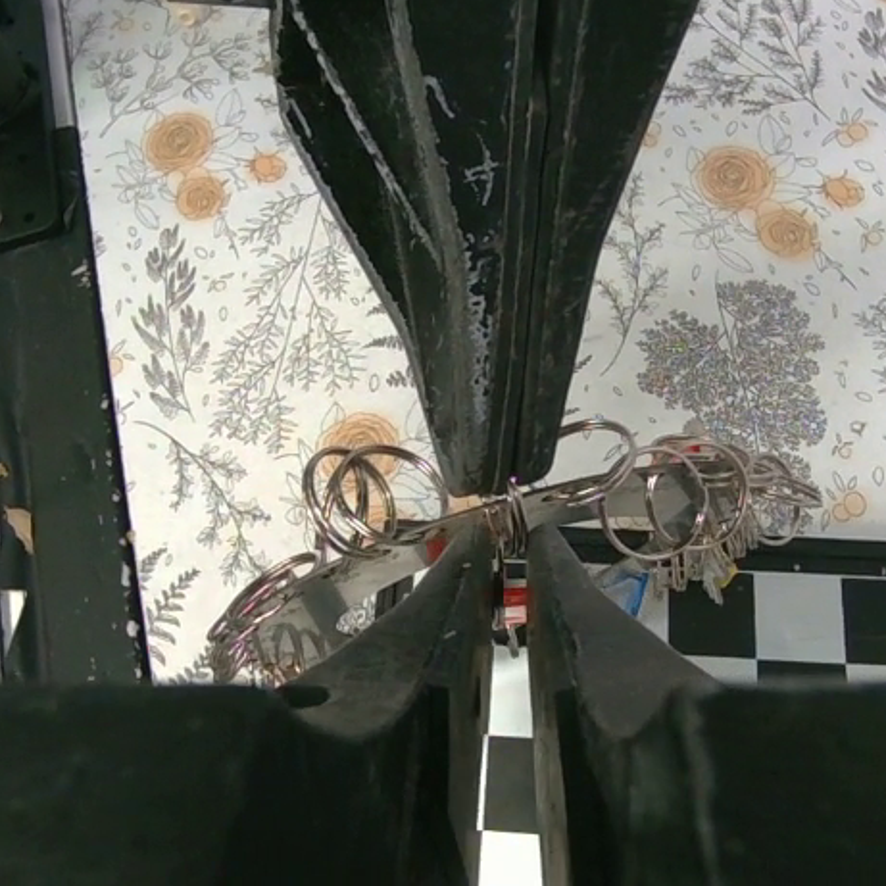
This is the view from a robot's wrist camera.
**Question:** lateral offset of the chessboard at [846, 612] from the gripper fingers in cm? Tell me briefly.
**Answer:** Roughly 13.8 cm to the right.

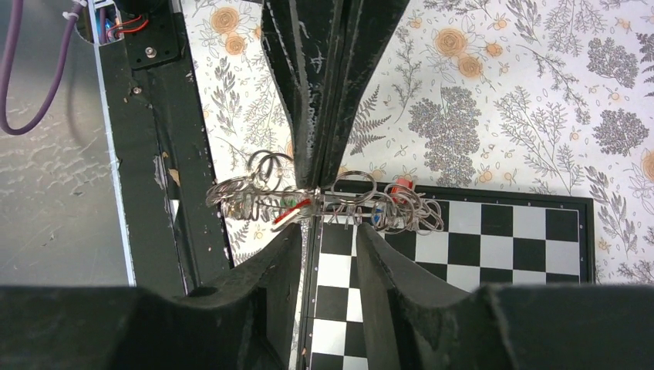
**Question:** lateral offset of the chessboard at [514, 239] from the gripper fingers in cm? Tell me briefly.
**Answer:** Roughly 20.6 cm to the right.

